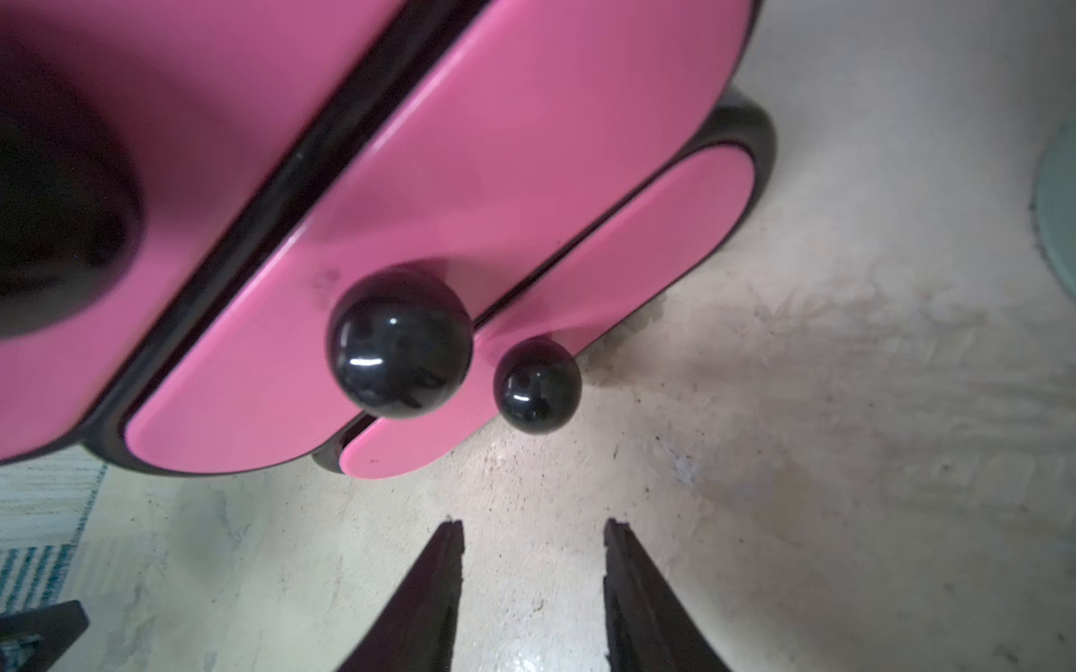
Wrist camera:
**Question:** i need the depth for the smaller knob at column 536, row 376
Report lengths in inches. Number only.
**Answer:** 4.7

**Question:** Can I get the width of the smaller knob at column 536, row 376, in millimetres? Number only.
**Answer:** 29

